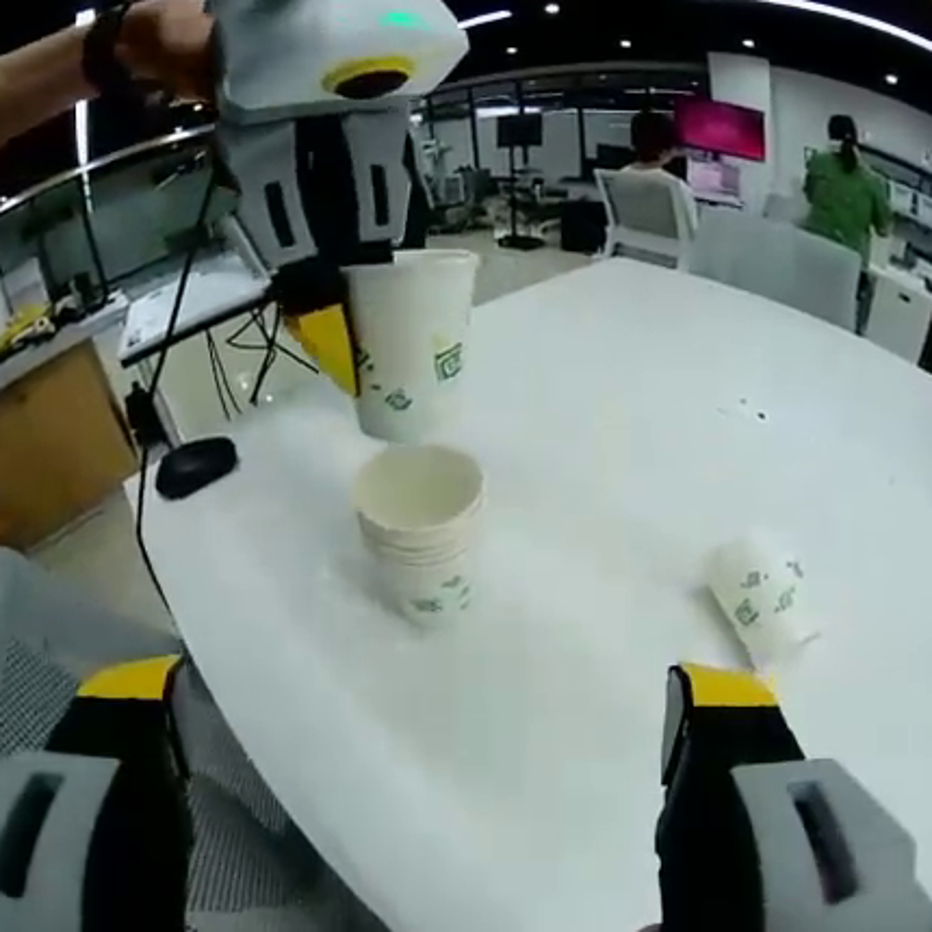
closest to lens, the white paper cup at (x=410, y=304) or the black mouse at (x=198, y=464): the white paper cup
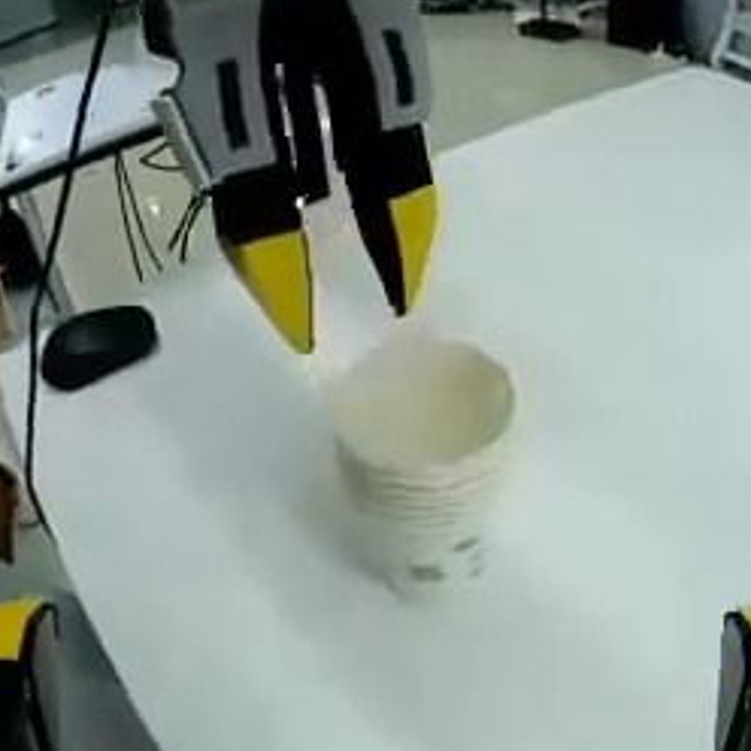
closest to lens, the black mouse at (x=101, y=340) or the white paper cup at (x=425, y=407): the white paper cup
